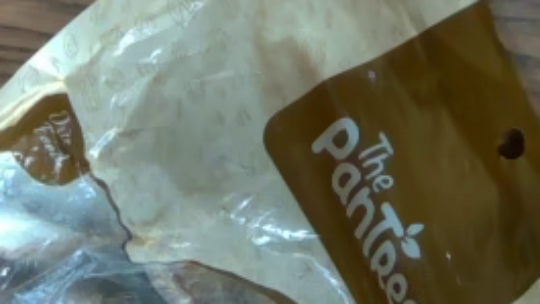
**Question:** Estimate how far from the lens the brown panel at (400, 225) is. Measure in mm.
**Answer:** 152 millimetres

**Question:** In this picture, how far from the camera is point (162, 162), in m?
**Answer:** 0.154 metres

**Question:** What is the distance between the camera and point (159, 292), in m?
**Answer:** 0.170 metres

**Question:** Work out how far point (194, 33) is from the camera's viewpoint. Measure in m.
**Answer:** 0.144 metres

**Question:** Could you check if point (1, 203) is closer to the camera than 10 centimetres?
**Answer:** no

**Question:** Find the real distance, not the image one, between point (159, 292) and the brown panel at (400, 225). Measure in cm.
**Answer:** 6.3 centimetres

